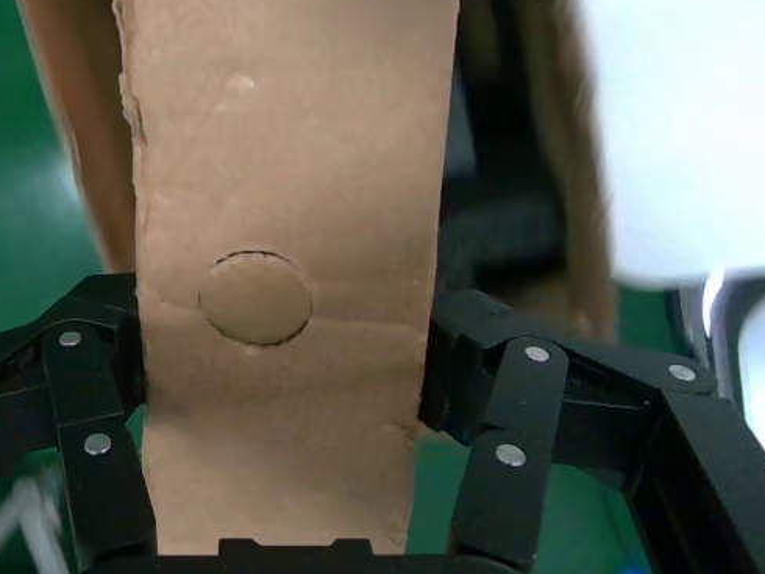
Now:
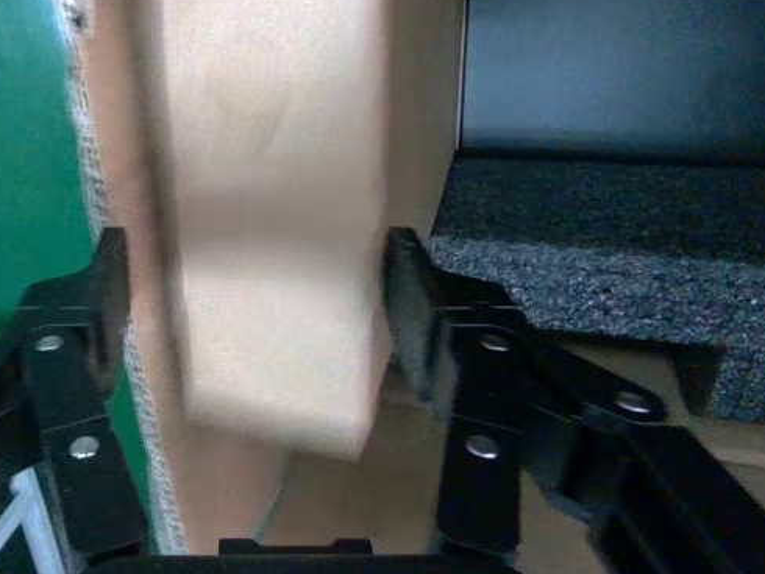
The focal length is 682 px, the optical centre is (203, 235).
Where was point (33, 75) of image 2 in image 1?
[30, 240]
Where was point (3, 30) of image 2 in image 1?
[3, 211]
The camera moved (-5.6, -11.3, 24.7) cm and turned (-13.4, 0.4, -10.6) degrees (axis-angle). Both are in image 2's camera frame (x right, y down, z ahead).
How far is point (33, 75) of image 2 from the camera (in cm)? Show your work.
In image 1: (30, 240)
Lens distortion: small
Without the rotation = (30, 240) rotated by (13.4, -0.4, 10.6) degrees = (37, 45)
Shift in y = 45 − 75 = -30 px
Pixels from centre = 45 − 235 = -190 px
Depth = (focal length × move down − pixels from centre × move ahead) / shift = (682 × (-11.3) − (-190) × 24.7) / (-30) = (-7706.6 − (-4693)) / (-30) = -3013.6 / (-30) = 100.5 cm
